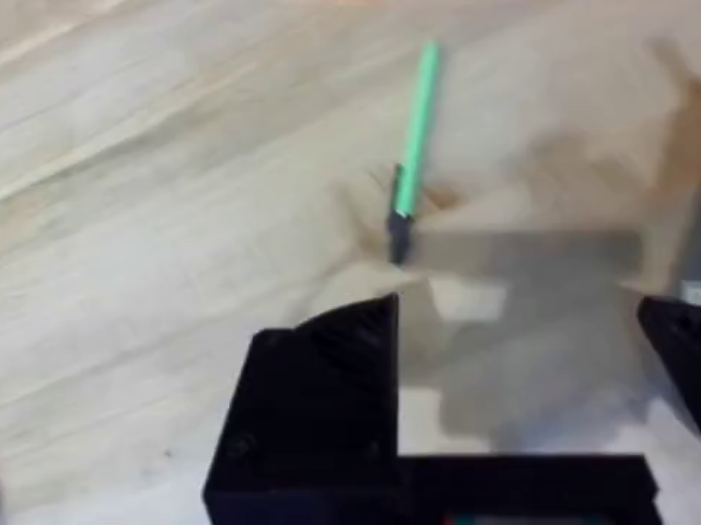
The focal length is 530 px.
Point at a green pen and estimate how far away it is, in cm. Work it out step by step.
Pixel: (409, 168)
Opposite edges: (395, 263), (430, 41)
Span in the image = √((430 − 395)² + (263 − 41)²) = 225 px
Actual span ≈ 14.5 cm
Distance = focal length × actual span ÷ span in the image = 530 × 14.5 ÷ 225 = 34.2 cm
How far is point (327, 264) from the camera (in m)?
0.352
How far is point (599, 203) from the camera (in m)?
0.332
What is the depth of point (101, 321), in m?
0.370
